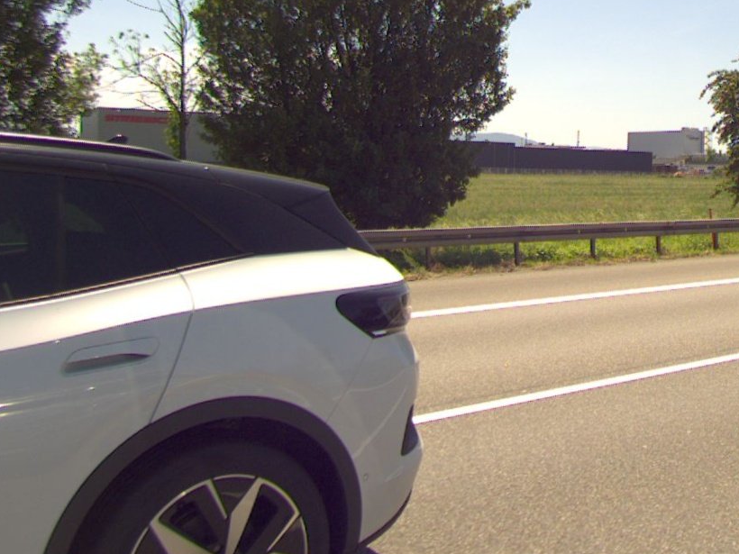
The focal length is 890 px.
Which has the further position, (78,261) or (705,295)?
(705,295)

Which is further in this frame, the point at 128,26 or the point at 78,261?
the point at 128,26

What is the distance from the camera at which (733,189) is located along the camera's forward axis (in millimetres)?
32460

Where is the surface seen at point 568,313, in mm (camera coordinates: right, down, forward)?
(2252, 416, 9995)

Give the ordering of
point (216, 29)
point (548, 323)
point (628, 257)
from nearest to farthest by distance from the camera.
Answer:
point (548, 323)
point (628, 257)
point (216, 29)

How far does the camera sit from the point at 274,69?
18.9 m

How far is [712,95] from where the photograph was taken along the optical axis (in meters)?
32.2

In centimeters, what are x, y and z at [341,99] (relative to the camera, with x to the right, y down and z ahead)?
(-57, -364, 1918)

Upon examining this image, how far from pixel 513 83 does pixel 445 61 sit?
2.77 m

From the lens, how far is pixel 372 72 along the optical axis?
63.3 ft

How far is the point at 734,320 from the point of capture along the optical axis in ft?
30.4

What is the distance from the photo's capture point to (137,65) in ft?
60.4

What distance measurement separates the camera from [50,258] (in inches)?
104

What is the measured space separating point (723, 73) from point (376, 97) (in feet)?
58.1

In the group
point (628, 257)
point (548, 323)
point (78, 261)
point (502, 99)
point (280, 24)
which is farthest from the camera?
point (502, 99)

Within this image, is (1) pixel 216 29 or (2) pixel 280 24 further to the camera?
(1) pixel 216 29

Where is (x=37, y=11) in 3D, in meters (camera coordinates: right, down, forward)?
(-5.72, -4.52, 16.60)

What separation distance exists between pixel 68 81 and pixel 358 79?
5.47 metres

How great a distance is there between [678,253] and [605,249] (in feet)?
8.56

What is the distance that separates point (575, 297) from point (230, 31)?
1295 centimetres

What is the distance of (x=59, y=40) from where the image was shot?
1784 cm

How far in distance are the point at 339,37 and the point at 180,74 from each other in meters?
3.40

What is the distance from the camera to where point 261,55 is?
19.0m
